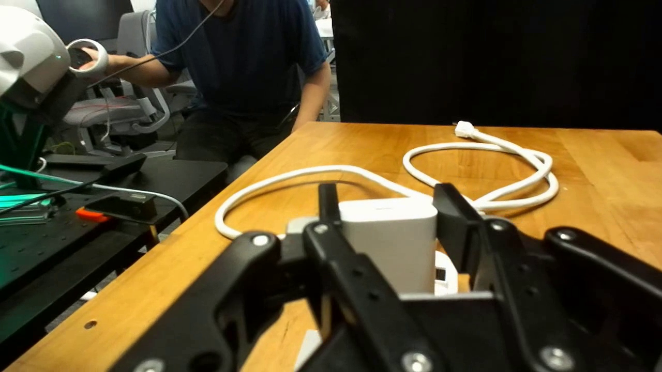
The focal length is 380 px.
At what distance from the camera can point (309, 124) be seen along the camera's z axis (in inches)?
31.04

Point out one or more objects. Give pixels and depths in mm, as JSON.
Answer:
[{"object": "person", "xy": [243, 62], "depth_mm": 993}]

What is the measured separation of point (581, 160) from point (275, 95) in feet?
2.595

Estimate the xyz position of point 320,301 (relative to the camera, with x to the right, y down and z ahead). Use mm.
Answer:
(-3, 33, 110)

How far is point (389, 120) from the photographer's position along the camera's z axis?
35.21 inches

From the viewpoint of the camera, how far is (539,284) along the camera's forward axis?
0.091m

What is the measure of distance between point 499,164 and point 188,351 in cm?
55.0

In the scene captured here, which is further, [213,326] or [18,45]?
[18,45]

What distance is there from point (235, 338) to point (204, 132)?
1.155 metres

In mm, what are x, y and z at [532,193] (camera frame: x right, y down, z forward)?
(242, 7, 458)

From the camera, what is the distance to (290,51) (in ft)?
3.360

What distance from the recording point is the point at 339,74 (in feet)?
2.926

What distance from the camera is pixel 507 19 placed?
0.734 meters

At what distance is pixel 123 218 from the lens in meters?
0.407

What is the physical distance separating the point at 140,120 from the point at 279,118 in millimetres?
1551

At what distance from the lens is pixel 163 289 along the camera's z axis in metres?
0.335

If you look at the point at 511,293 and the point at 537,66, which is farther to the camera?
the point at 537,66

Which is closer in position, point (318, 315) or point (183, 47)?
point (318, 315)
